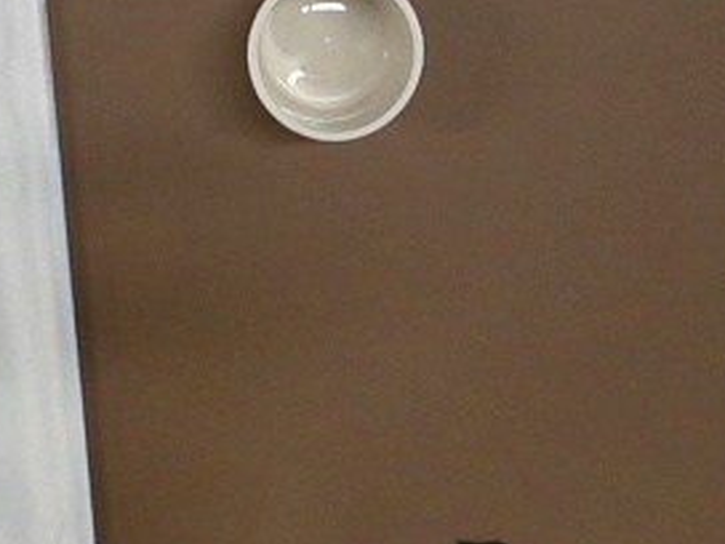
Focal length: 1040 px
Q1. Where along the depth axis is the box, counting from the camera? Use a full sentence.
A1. I can't see the box here.

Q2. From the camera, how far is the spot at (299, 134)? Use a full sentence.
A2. Looking through the camera, the spot at (299, 134) is about 645mm away.

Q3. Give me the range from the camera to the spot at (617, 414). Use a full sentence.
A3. Seen from the camera, the spot at (617, 414) lies at a depth of 716mm.

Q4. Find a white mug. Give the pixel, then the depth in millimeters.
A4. (334, 54), 627mm

